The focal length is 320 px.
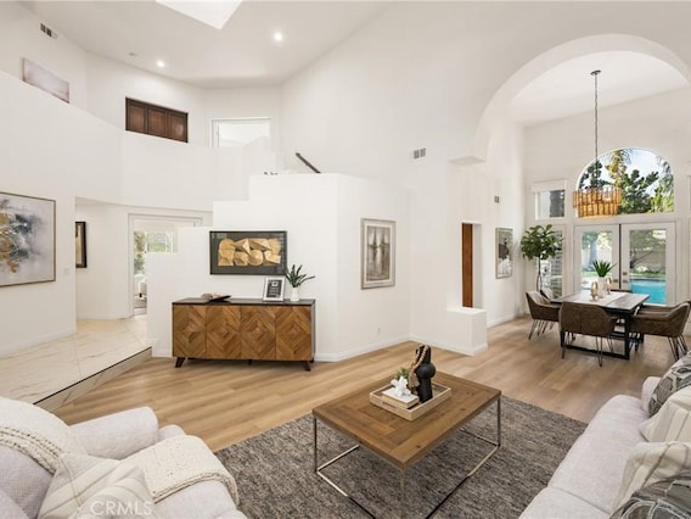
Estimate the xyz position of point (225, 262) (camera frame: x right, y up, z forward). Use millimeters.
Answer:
(-1776, -46, 4569)

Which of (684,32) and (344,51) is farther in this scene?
(344,51)

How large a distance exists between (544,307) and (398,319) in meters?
2.46

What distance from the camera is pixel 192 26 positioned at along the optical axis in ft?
18.8

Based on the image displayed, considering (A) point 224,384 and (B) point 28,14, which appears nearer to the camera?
(A) point 224,384

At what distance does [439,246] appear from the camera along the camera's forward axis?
5.14 m

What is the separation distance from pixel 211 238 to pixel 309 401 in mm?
2738

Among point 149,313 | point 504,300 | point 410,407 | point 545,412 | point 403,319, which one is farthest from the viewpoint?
point 504,300

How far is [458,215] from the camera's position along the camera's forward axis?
5.23 meters

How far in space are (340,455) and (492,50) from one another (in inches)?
209

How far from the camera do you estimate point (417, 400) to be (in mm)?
2189

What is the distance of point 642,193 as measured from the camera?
264 inches

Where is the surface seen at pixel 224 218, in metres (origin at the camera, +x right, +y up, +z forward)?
(-1.83, 0.61, 4.67)

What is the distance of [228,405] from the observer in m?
3.15

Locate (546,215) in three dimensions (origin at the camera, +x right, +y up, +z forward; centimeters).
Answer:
(484, 107, 791)

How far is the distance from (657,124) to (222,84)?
9447 mm

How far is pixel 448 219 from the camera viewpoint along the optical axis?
5.07m

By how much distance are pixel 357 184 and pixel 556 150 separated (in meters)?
5.73

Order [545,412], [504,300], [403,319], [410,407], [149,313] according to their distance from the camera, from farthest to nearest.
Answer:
[504,300] > [403,319] > [149,313] > [545,412] > [410,407]

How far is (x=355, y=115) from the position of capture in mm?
6297

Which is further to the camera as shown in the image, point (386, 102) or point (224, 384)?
point (386, 102)

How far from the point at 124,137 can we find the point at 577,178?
9.82 metres

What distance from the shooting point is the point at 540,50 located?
4.10 m
